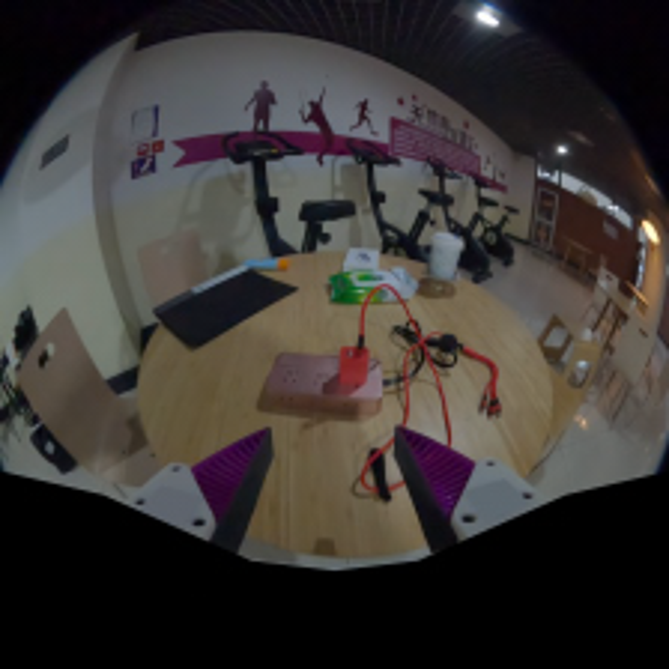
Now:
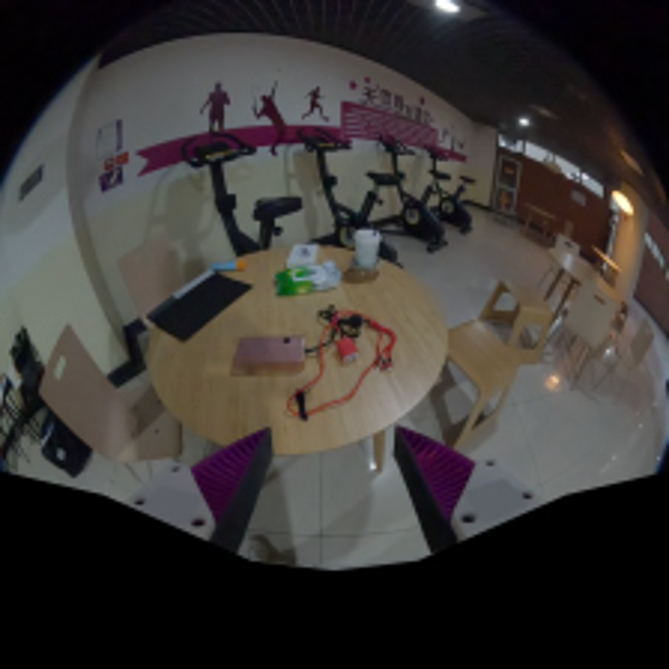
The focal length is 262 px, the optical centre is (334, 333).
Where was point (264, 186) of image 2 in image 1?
[309, 195]
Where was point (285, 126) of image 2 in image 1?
[333, 136]
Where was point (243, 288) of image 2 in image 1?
[285, 290]
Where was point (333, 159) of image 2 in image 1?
[381, 175]
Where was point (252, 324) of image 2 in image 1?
[296, 335]
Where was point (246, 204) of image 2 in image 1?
[289, 211]
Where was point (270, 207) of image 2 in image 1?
[319, 207]
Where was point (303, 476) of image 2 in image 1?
hidden
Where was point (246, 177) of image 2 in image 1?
[290, 184]
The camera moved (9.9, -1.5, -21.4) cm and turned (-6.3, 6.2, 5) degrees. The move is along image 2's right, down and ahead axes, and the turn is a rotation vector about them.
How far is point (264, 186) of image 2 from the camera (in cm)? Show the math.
Match in image 1: (309, 195)
Lens distortion: too large to triangulate
Depth ≈ 214.4 cm
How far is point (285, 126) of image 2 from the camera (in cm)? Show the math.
Match in image 1: (333, 136)
Lens distortion: too large to triangulate
Depth ≈ 190.0 cm
